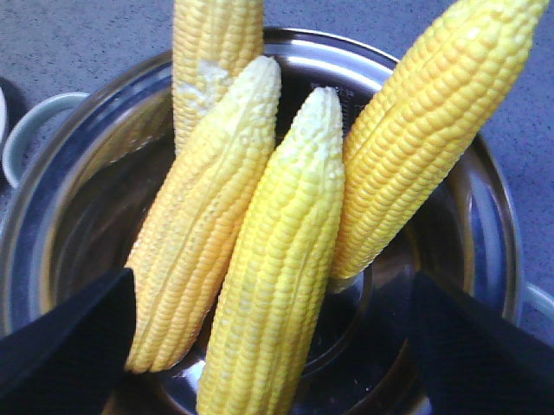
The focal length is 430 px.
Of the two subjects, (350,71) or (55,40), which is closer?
(350,71)

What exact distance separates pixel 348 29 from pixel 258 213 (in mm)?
302

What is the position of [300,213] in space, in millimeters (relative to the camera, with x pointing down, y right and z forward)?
(8, 10, 189)

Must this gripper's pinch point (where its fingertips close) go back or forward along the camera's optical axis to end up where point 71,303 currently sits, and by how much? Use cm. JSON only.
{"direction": "back", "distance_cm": 2.5}

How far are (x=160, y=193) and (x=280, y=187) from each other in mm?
66

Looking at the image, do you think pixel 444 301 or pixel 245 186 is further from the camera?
pixel 245 186

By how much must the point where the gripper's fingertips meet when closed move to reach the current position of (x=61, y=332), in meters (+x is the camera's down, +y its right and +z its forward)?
(-0.004, -0.041, -0.038)

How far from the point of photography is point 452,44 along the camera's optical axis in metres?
0.17

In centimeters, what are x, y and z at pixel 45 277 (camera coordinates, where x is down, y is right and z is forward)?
(4.1, -11.4, 21.3)

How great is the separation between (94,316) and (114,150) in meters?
0.17

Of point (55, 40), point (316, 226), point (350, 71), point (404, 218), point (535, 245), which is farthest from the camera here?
point (55, 40)

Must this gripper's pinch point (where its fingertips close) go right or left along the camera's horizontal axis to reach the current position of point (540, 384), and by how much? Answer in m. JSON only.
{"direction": "right", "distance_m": 0.041}

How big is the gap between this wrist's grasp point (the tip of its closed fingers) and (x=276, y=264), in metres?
0.07

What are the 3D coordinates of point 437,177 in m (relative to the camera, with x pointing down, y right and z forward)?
(-0.008, 0.073, 0.198)

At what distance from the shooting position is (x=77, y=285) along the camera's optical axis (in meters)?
0.23

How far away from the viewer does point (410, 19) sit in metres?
0.43

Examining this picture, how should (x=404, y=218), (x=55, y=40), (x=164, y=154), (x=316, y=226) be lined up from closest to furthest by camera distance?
(x=316, y=226) → (x=404, y=218) → (x=164, y=154) → (x=55, y=40)

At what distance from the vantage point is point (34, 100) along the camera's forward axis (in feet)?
1.38

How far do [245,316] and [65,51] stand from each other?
1.248ft

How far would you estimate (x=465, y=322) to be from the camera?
3.63 inches

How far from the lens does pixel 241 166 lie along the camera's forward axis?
199 mm

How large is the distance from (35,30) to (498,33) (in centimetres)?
47.3

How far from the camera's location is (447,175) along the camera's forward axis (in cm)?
21.6

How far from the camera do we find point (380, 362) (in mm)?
245

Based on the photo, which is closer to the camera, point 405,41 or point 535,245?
point 535,245

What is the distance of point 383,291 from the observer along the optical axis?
0.876ft

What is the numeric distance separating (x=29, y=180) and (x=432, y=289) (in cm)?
20.4
